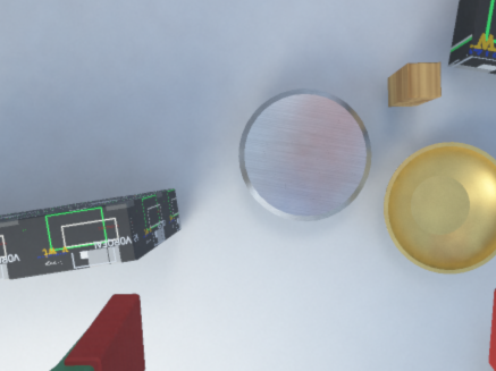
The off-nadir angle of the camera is 6°.
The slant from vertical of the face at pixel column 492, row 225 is 48°.
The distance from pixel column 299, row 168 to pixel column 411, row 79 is 8.6 cm.
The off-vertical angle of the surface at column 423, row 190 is 89°.
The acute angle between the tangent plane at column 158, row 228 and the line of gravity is 0°.
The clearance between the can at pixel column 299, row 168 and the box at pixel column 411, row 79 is 2.6 cm.
